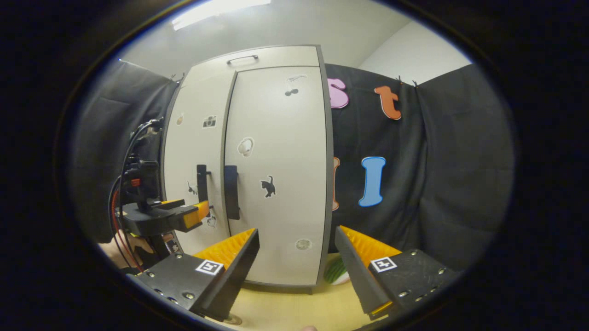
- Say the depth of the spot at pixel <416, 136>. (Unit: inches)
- approx. 24.8 inches
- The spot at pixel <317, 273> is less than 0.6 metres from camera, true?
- yes
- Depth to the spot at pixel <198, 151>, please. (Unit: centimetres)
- approx. 29.5 centimetres
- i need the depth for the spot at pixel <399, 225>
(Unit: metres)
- approx. 0.677 metres
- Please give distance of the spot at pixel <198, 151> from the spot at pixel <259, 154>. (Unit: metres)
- approx. 0.153 metres
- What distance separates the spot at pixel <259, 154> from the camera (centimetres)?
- approx. 33.5 centimetres
